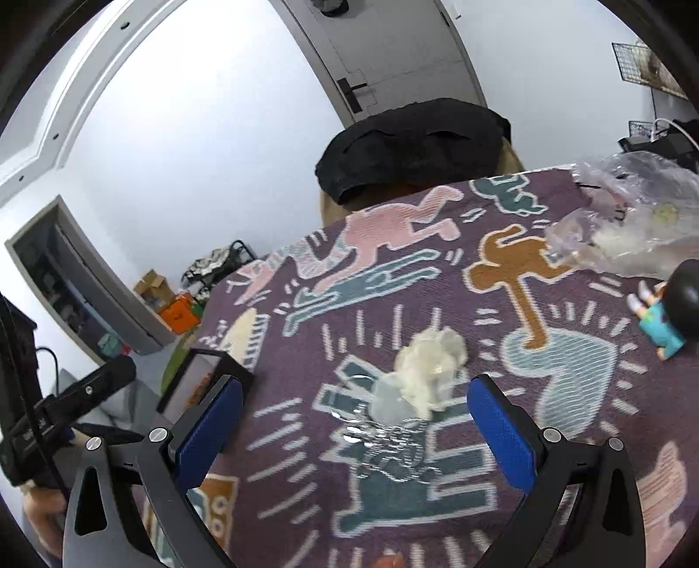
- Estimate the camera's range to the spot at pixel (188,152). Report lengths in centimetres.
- ~137.8 centimetres
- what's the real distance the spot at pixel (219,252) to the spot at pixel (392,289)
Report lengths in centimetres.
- ~179.0 centimetres
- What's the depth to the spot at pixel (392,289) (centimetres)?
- ~33.4 centimetres
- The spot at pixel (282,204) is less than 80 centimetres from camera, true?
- no
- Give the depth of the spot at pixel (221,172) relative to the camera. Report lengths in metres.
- ~1.509 metres
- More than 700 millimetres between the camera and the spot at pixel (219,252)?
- yes
